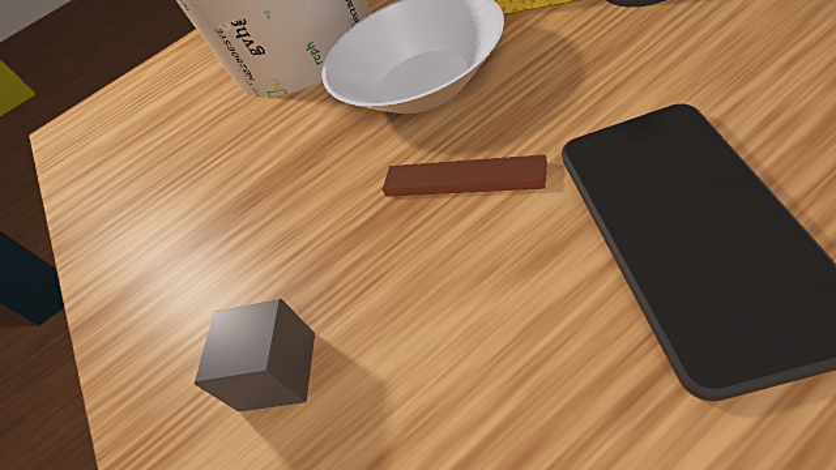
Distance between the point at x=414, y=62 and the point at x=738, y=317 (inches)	10.4
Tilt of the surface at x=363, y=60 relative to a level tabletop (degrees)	46
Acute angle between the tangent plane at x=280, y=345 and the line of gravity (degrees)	1
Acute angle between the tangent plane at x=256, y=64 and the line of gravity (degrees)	2
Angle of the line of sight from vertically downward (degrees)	42
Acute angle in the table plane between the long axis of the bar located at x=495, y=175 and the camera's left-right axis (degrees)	12
